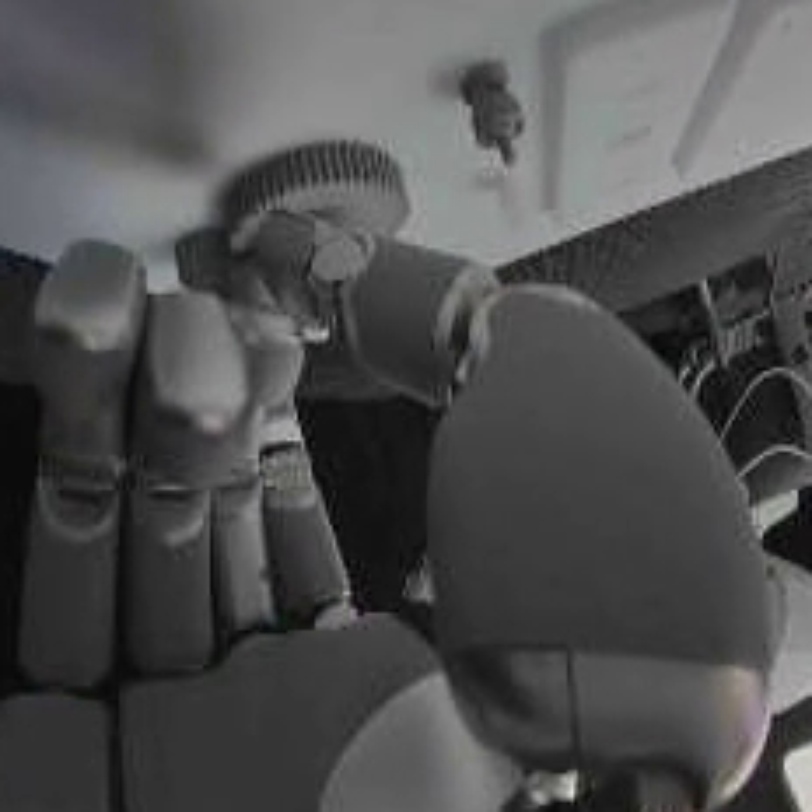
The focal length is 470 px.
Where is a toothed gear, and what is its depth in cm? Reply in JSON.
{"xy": [355, 183], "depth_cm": 12.9}
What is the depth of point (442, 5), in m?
0.092
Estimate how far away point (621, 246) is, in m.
0.311
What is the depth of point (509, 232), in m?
0.228
